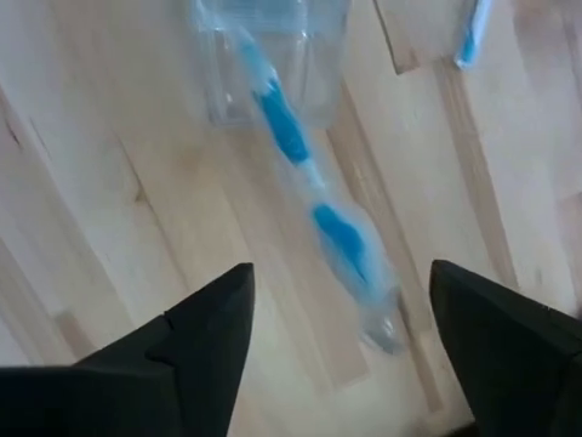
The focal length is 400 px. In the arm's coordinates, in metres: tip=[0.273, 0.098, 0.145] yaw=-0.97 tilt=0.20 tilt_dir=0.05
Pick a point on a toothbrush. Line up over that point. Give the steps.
Toothbrush: at (467, 55)
Where the gripper would land: (305, 198)
Offset right in the image: about 0.104 m
Offset up in the image: about 0.092 m
Image right, in the arm's axes = (cos(yaw), sin(yaw)) = (cos(-0.97), sin(-0.97)) = (0.565, -0.825)
Image up, in the arm's axes = (-sin(yaw), cos(yaw)) = (0.825, 0.565)
Move = offset right * image right + offset up * image up = 0.104 * (0.565, -0.825) + 0.092 * (0.825, 0.565) = (0.135, -0.034) m
Goal = tip + move = (0.273, 0.098) + (0.135, -0.034) = (0.408, 0.064) m
Length of the move = sqrt(0.135^2 + (-0.034)^2) = 0.139 m
Lined up before the move (within 0.02 m)? 0.139 >= 0.02, so no
